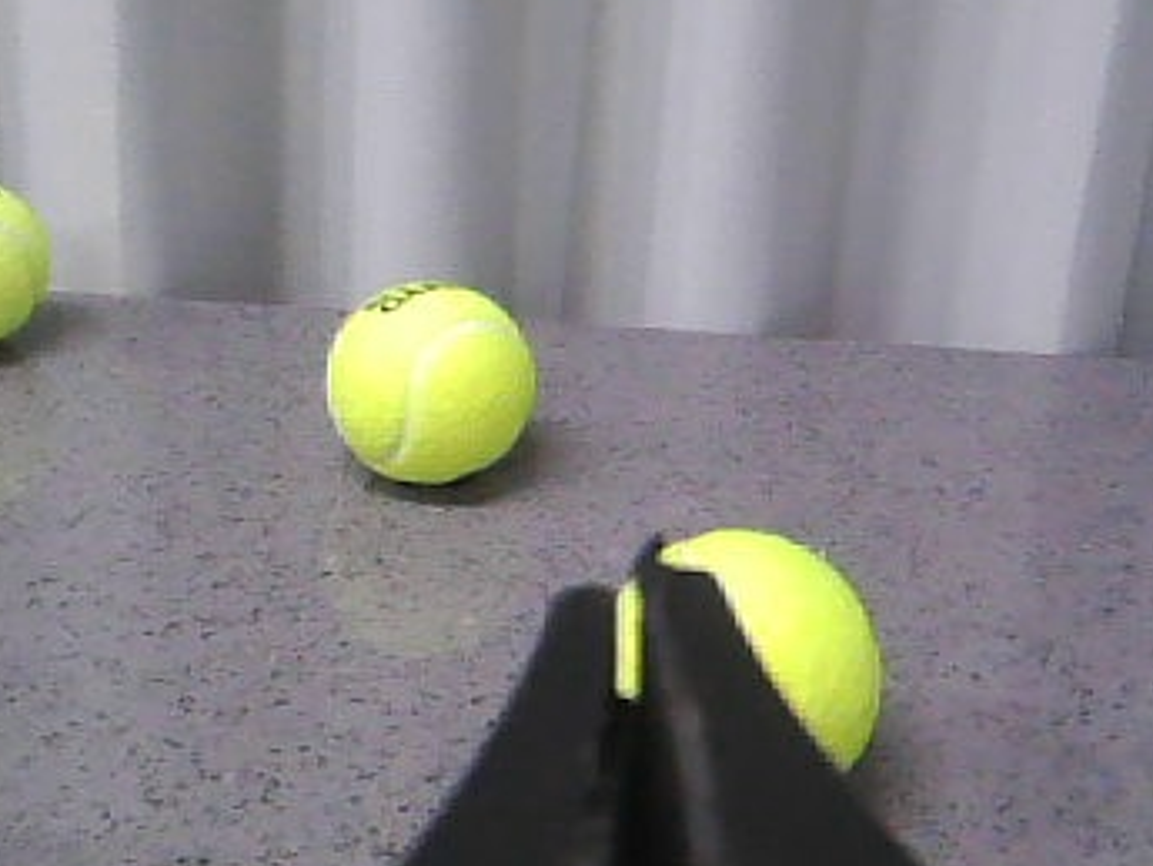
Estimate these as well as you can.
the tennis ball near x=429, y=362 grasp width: 0.067 m
